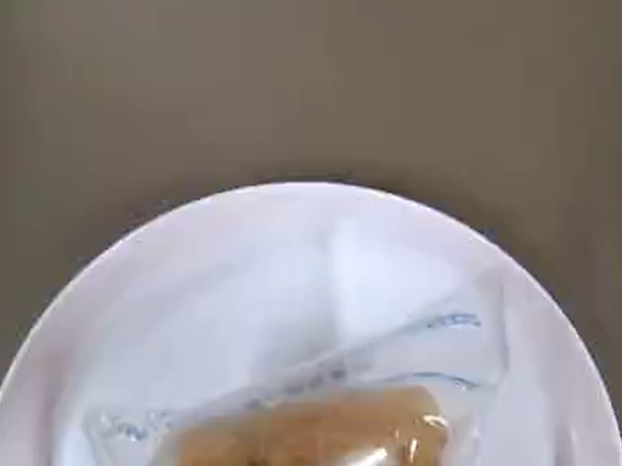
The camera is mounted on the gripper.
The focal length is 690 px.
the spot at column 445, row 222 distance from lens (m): 0.205
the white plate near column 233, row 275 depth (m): 0.215
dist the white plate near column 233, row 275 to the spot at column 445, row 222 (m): 0.067
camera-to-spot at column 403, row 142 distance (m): 0.223
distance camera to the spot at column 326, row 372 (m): 0.207
